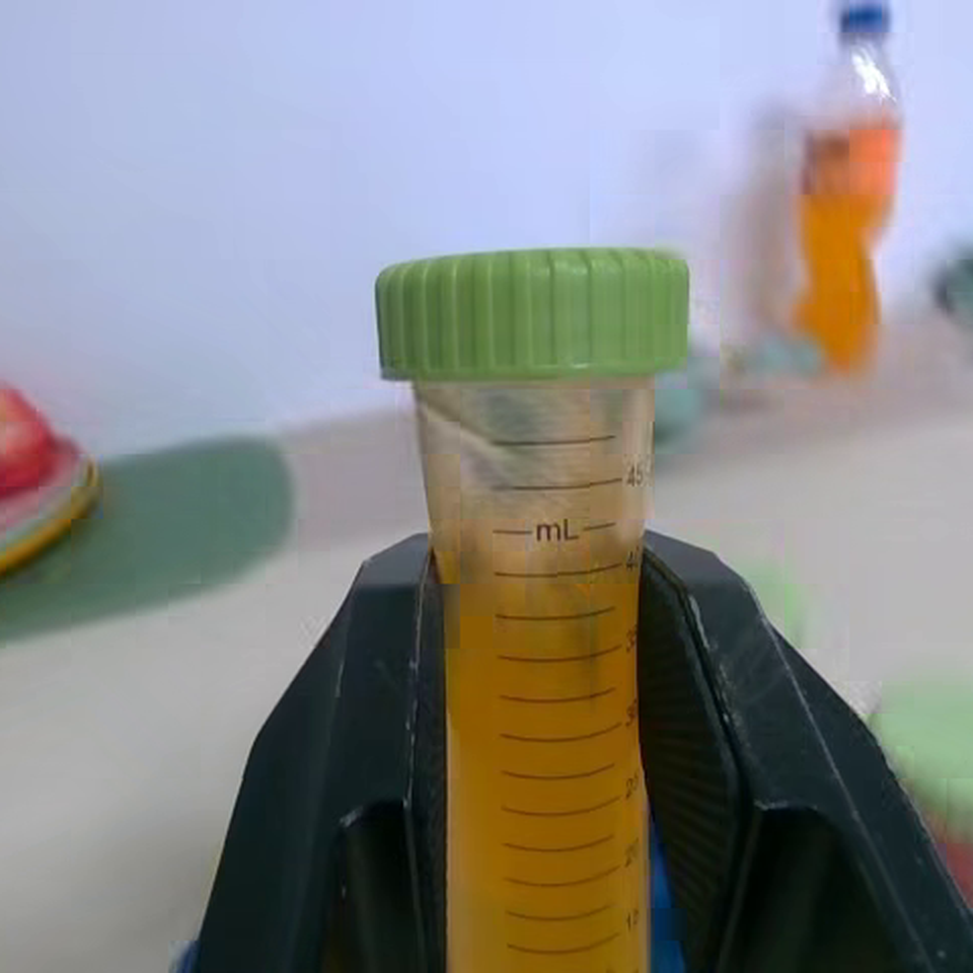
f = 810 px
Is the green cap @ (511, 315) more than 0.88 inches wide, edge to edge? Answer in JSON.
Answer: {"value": false}
